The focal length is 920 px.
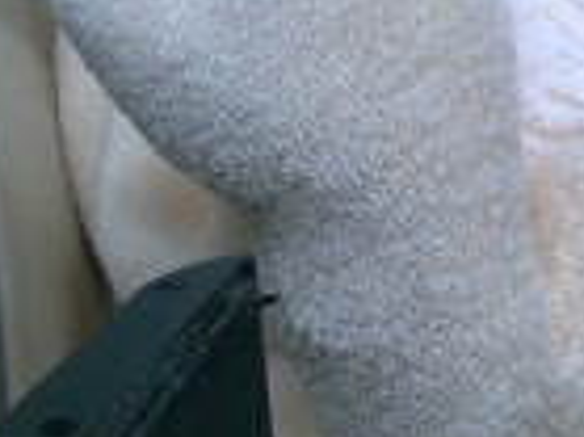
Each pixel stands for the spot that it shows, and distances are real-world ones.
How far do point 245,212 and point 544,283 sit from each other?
0.040 metres

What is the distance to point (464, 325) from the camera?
11.1 centimetres

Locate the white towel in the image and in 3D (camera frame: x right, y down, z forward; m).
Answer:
[535, 304], at (0.031, 0.011, 0.113)

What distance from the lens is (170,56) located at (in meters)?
0.131

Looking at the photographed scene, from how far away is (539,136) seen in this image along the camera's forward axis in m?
0.133

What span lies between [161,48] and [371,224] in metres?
0.039

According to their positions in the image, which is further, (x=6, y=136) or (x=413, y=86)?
(x=6, y=136)

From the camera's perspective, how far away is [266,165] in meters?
0.123

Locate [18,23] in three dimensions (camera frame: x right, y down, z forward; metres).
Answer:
(-0.061, -0.045, 0.235)

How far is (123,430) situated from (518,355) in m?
0.056

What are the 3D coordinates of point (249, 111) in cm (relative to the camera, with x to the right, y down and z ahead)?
(-0.5, -1.4, 12.4)

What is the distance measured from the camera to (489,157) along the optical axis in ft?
0.380

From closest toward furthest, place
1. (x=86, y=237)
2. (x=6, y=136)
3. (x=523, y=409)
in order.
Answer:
1. (x=523, y=409)
2. (x=6, y=136)
3. (x=86, y=237)

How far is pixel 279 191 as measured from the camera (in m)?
0.123

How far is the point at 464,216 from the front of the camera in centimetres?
11.3

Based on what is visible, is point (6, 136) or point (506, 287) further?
point (6, 136)

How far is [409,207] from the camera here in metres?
0.114
